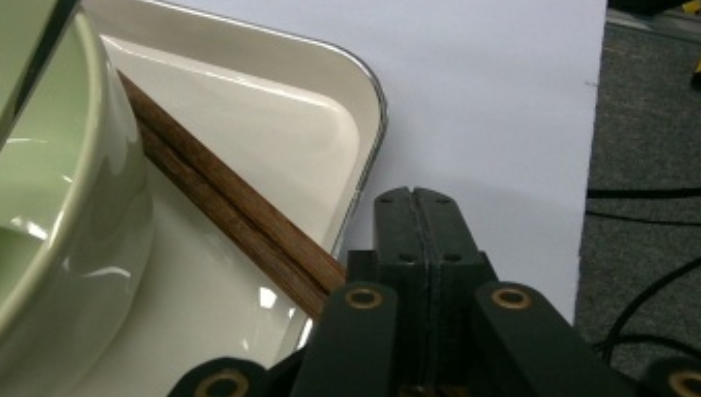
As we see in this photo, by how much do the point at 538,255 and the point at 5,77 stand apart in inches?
6.11

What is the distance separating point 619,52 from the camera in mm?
938

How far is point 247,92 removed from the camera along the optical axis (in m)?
0.159

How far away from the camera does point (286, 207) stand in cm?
14.0

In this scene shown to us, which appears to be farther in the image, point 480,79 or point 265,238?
point 480,79

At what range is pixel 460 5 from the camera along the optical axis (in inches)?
6.98

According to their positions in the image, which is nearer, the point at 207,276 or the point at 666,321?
the point at 207,276

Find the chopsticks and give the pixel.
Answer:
[236, 222]

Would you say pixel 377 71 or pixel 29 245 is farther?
pixel 377 71

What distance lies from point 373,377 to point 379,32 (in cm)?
14.6

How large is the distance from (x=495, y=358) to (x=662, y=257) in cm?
86.8

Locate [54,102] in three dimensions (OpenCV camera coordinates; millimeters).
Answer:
(-78, -25, 121)

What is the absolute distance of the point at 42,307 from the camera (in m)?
0.067

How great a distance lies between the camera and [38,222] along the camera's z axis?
12.8 centimetres

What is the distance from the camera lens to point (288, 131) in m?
0.152

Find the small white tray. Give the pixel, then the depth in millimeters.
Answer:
(278, 85), 159 millimeters

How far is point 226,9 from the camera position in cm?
18.0

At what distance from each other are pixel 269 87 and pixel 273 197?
0.140 feet

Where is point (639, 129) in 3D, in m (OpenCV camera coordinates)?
(0.575, -0.138, 0.858)
